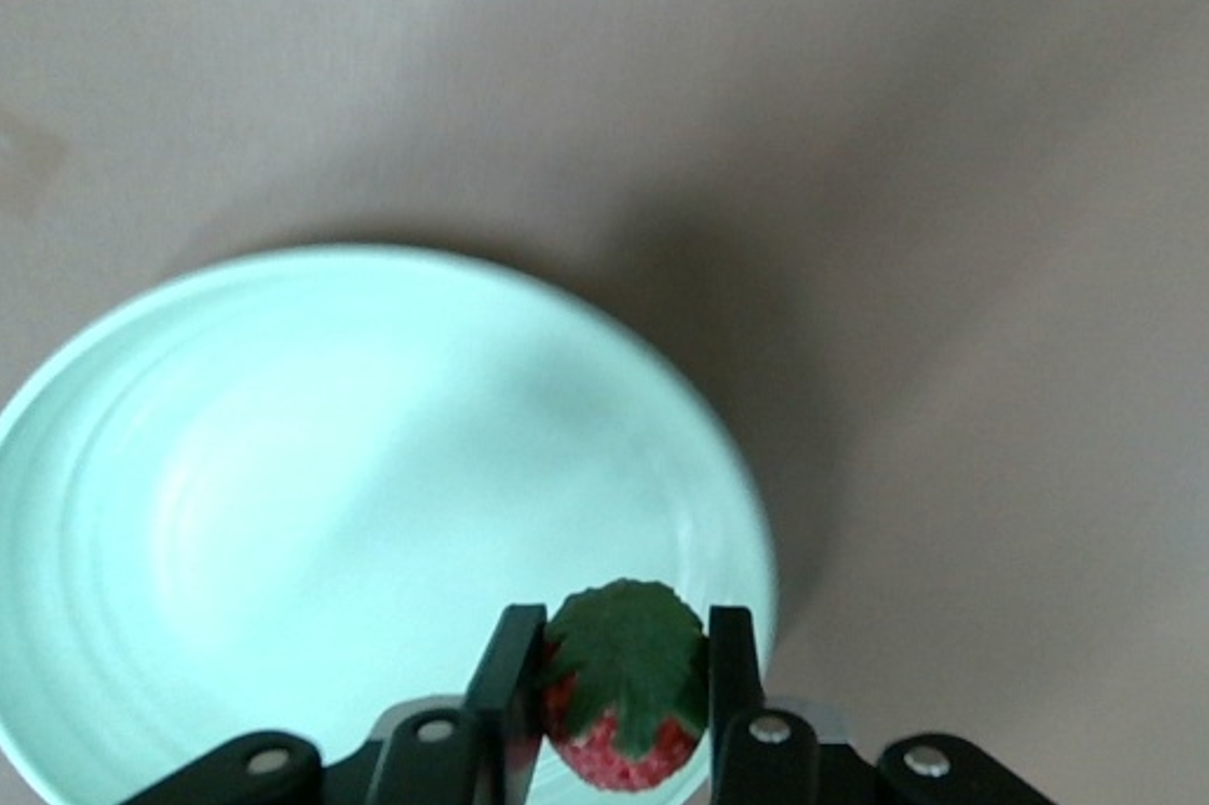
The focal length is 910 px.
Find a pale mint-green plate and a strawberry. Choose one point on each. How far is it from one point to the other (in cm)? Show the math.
Pale mint-green plate: pixel (278, 517), depth ≈ 23.9 cm
Strawberry: pixel (623, 740), depth ≈ 13.7 cm
Offset in the image plane ≈ 9.8 cm
Depth offset = 23.9 - 13.7 = 10.2 cm
Distance = √(offset in the image plane² + depth offset²) = √(9.8² + 10.2²) = 14.1 cm
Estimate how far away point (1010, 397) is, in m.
0.25
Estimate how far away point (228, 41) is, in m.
0.20
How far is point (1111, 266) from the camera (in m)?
0.24
